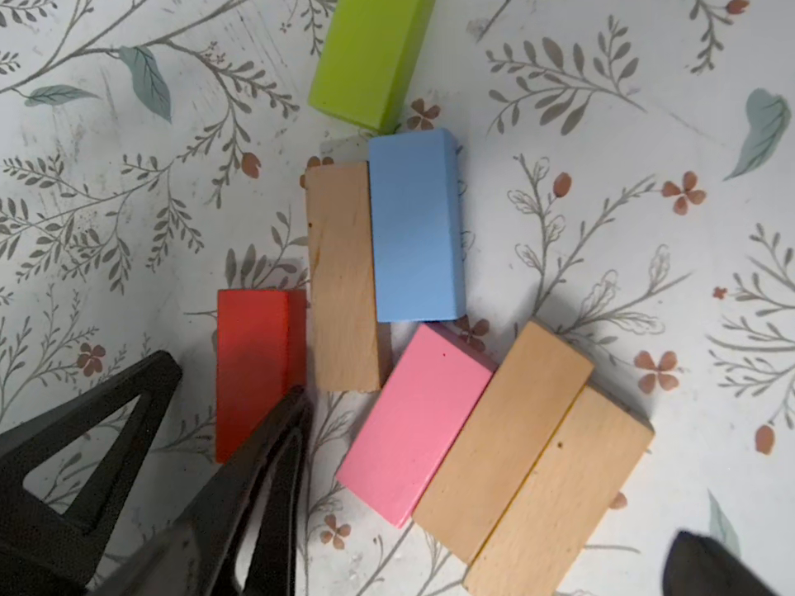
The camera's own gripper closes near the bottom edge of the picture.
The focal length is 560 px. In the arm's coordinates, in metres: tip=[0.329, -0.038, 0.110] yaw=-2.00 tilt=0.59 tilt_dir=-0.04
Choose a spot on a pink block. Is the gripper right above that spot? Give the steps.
Pink block: pixel (437, 385)
Spot straight below the gripper: (508, 440)
Offset right in the picture ≈ -0.023 m
Offset up in the picture ≈ 0.015 m
Picture right, in the arm's axes = (cos(yaw), sin(yaw)) = (cos(-2.00), sin(-2.00)) = (-0.416, -0.909)
Picture up, in the arm's axes = (-sin(yaw), cos(yaw)) = (0.909, -0.416)
Move = offset right × picture right + offset up × picture up = -0.023 × (-0.416, -0.909) + 0.015 × (0.909, -0.416) = (0.023, 0.015) m
Target = tip + move = (0.329, -0.038) + (0.023, 0.015) = (0.352, -0.023) m
Length of the move = √(0.023² + 0.015²) = 0.027 m
Lined up (within 0.02 m)? 0.027 ≥ 0.02, so no
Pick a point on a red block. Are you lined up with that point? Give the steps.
Red block: pixel (260, 360)
Spot straight below the gripper: (508, 440)
Offset right in the picture ≈ -0.090 m
Offset up in the picture ≈ 0.021 m
Picture right, in the arm's axes = (cos(yaw), sin(yaw)) = (cos(-2.00), sin(-2.00)) = (-0.416, -0.909)
Picture up, in the arm's axes = (-sin(yaw), cos(yaw)) = (0.909, -0.416)
Move = offset right × picture right + offset up × picture up = -0.090 × (-0.416, -0.909) + 0.021 × (0.909, -0.416) = (0.057, 0.073) m
Target = tip + move = (0.329, -0.038) + (0.057, 0.073) = (0.386, 0.035) m
Length of the move = √(0.057² + 0.073²) = 0.093 m
Lined up (within 0.02 m)? 0.093 ≥ 0.02, so no
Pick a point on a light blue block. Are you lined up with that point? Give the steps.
Light blue block: pixel (414, 188)
Spot straight below the gripper: (508, 440)
Offset right in the picture ≈ -0.030 m
Offset up in the picture ≈ 0.076 m
Picture right, in the arm's axes = (cos(yaw), sin(yaw)) = (cos(-2.00), sin(-2.00)) = (-0.416, -0.909)
Picture up, in the arm's axes = (-sin(yaw), cos(yaw)) = (0.909, -0.416)
Move = offset right × picture right + offset up × picture up = -0.030 × (-0.416, -0.909) + 0.076 × (0.909, -0.416) = (0.082, -0.004) m
Target = tip + move = (0.329, -0.038) + (0.082, -0.004) = (0.411, -0.042) m
Length of the move = √(0.082² + (-0.004)²) = 0.082 m
Lined up (within 0.02 m)? 0.082 ≥ 0.02, so no
